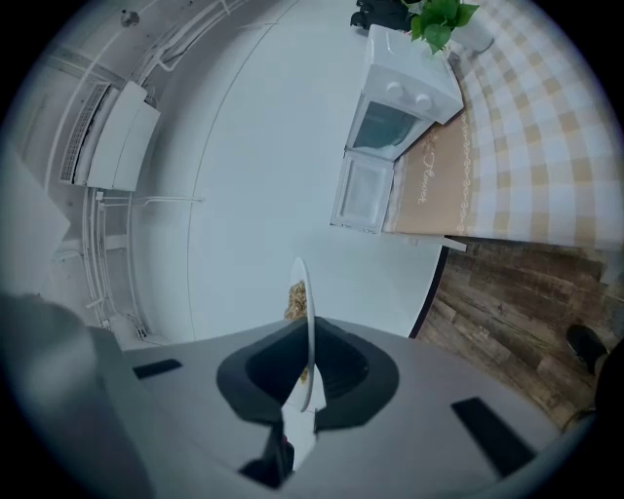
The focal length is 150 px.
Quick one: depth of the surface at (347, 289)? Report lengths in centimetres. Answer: About 100.8 cm from the camera.
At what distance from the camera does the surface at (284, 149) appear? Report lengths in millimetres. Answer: Around 918 mm.
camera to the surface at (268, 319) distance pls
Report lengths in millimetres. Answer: Its depth is about 1080 mm.
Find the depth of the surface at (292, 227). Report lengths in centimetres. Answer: Close to 98.0 cm.
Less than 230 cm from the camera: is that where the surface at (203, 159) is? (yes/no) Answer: yes
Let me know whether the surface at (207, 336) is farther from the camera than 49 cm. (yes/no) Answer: yes
